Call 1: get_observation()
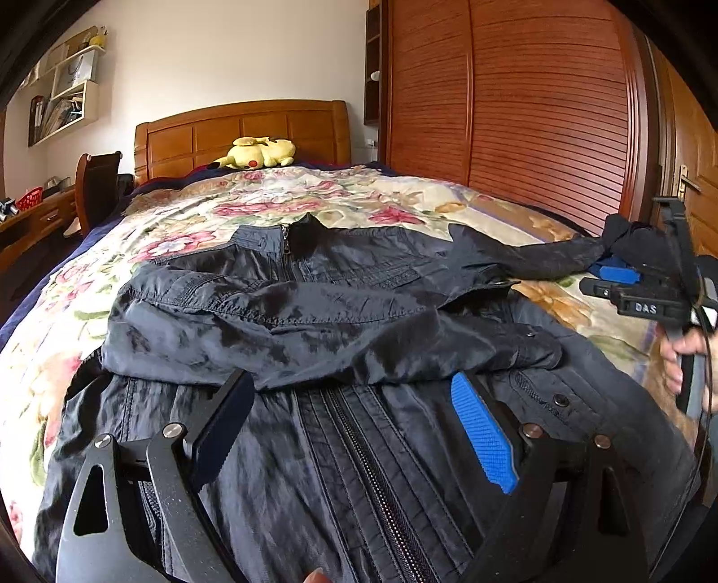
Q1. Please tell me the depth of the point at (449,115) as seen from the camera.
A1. It's roughly 1.007 m from the lens.

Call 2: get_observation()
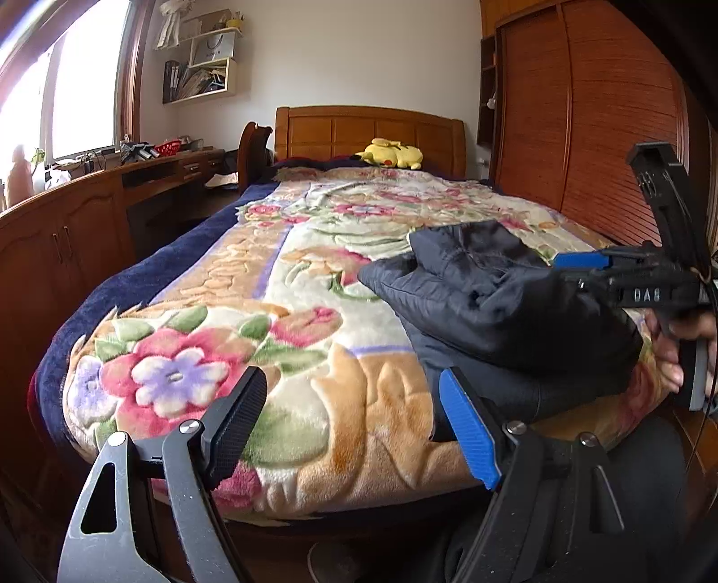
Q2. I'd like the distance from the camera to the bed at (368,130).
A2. About 1.702 m from the camera.

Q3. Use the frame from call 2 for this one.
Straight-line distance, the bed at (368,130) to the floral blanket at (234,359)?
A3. Approximately 1.954 m.

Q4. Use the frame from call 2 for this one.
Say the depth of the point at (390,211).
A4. It's about 0.829 m away.

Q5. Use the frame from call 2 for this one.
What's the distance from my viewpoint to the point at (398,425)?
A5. The depth is 0.195 m.

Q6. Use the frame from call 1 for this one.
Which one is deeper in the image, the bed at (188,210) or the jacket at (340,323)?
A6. The bed is farther.

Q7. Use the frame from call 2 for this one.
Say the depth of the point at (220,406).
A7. About 0.088 m.

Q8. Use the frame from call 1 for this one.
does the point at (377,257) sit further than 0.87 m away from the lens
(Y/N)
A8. N

